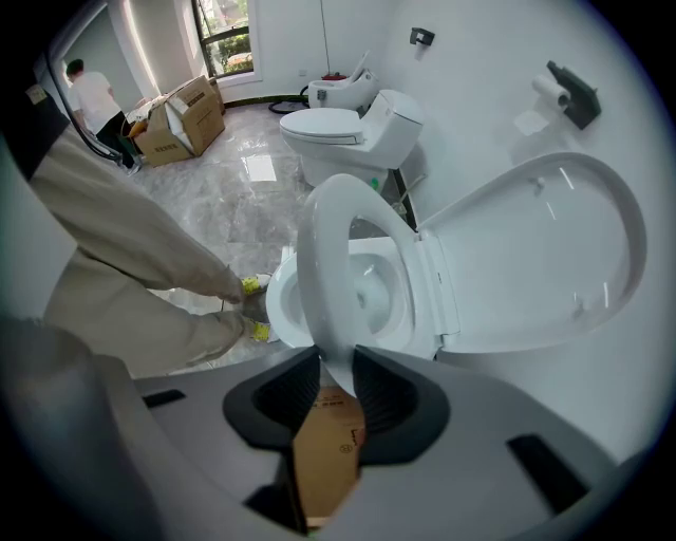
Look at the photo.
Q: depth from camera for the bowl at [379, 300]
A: ~23.3 inches
